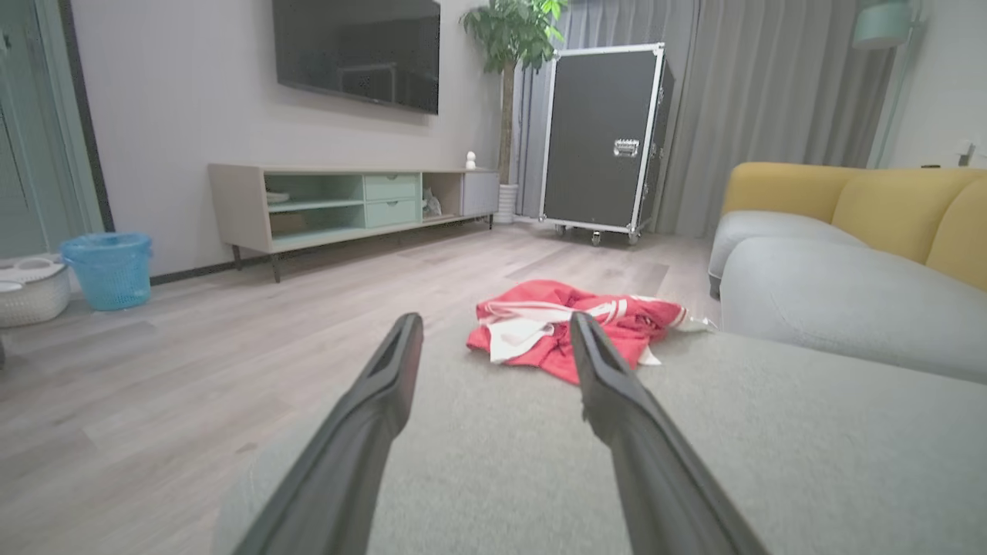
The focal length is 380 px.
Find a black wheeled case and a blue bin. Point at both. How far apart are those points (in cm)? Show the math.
Black wheeled case: at (606, 139), depth ≈ 256.8 cm
Blue bin: at (107, 270), depth ≈ 126.9 cm
Offset in the image plane ≈ 235.2 cm
Depth offset = 256.8 - 126.9 = 129.9 cm
Straight-line distance = sqrt(offset in the image plane^2 + depth offset^2) = sqrt(235.2^2 + 129.9^2) = 268.7 cm
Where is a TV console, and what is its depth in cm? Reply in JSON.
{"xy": [346, 203], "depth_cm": 195.9}
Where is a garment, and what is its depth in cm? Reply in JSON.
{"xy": [557, 353], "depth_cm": 39.2}
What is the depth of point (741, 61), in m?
2.991
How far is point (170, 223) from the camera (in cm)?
158.6
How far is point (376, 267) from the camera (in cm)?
204.9
